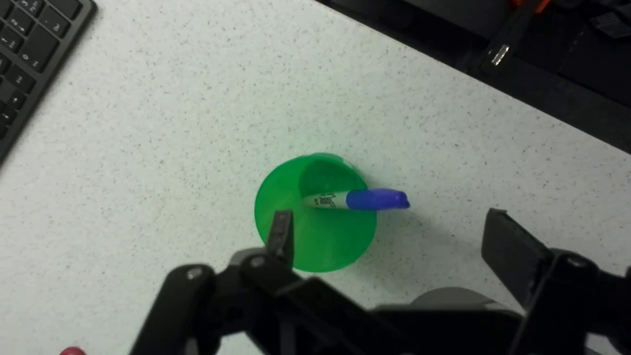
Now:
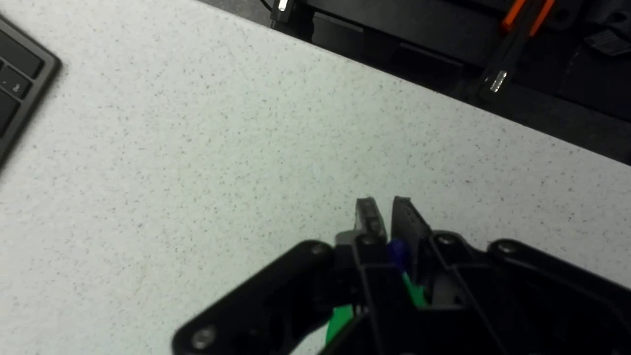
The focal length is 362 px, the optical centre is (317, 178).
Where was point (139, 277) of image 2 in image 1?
[159, 207]
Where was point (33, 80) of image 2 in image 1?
[72, 21]
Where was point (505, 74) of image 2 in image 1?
[507, 48]
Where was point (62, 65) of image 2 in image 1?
[98, 9]
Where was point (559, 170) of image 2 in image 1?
[540, 141]
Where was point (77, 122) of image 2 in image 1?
[109, 63]
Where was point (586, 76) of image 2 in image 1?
[587, 56]
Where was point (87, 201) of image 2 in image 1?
[116, 137]
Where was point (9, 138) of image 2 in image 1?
[49, 73]
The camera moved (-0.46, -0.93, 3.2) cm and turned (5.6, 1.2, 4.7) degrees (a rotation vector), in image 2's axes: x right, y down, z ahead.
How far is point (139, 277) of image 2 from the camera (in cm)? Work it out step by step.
In image 1: (159, 207)
Lens distortion: small
Without the rotation = (159, 207) rotated by (-5.6, -1.2, -4.7) degrees = (152, 257)
Shift in y = 257 − 277 = -20 px
Pixels from centre = 257 − 178 = 79 px
Depth = (focal length × move down − pixels from centre × move ahead) / shift = (362 × (-0.93) − 79 × 3.2) / (-20) = (-336.66 − 252.8) / (-20) = -589.46 / (-20) = 29.5 cm
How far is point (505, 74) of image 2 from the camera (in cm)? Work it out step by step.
In image 1: (507, 48)
Lens distortion: small
Without the rotation = (507, 48) rotated by (-5.6, -1.2, -4.7) degrees = (482, 74)
Shift in x = 482 − 505 = -23 px
Pixels from centre = 482 − 317 = 165 px
Depth = (focal length × move right − pixels from centre × move ahead) / shift = (362 × (-0.46) − 165 × 3.2) / (-23) = (-166.52 − 528) / (-23) = -694.52 / (-23) = 30.2 cm
